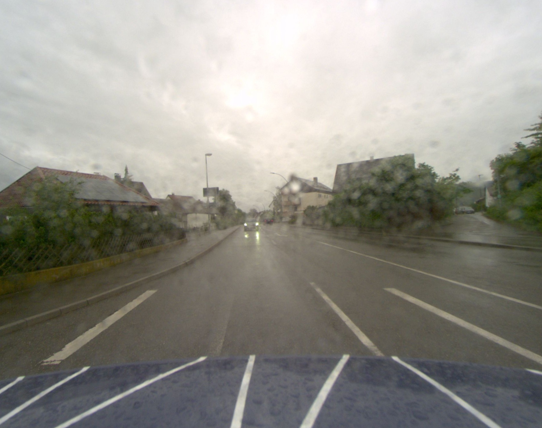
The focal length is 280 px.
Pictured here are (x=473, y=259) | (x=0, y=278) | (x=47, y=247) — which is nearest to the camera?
(x=0, y=278)

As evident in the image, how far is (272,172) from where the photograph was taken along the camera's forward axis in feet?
174

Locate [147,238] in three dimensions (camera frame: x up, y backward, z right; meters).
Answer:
(-0.99, -10.96, -5.05)

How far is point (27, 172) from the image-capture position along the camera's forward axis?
16033 mm

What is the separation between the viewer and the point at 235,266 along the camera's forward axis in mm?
9295

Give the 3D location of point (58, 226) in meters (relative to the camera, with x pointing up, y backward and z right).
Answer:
(-0.33, -7.21, -5.83)

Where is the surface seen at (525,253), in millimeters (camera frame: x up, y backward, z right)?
(-1392, -10362, 8863)

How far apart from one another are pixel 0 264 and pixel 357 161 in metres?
41.5

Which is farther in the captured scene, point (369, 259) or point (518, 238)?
point (518, 238)

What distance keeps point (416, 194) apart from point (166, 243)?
1676 centimetres

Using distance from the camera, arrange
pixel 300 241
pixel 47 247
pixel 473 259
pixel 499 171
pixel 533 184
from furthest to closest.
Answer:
pixel 499 171 → pixel 533 184 → pixel 300 241 → pixel 473 259 → pixel 47 247

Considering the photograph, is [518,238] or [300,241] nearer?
[518,238]

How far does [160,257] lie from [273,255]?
4.63 meters

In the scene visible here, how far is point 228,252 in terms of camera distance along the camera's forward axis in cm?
1284

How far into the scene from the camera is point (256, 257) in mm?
11123

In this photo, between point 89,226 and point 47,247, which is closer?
point 47,247

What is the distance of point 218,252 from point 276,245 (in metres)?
3.64

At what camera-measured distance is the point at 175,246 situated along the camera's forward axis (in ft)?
46.2

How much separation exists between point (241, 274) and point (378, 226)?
17619mm

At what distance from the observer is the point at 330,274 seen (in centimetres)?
770

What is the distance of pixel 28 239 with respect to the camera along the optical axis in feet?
19.8

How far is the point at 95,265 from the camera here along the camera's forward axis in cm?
765

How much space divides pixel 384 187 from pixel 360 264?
562 inches
